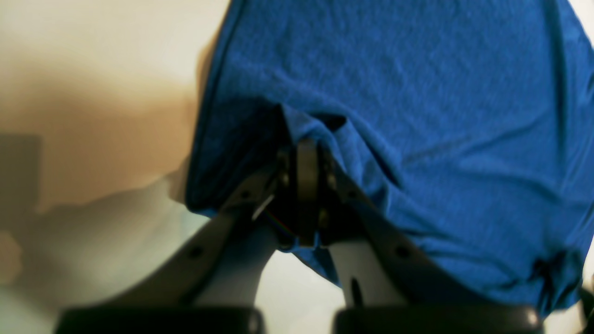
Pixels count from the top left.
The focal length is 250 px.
* **lens-to-point at x=248, y=90 distance (centimetres):** 15
* **distant one of the point at x=372, y=297, the point at x=105, y=114:** point at x=105, y=114
* **distance camera to the point at x=362, y=276 (centimetres):** 7
* **estimated depth of the point at x=171, y=132 (centimetres):** 14
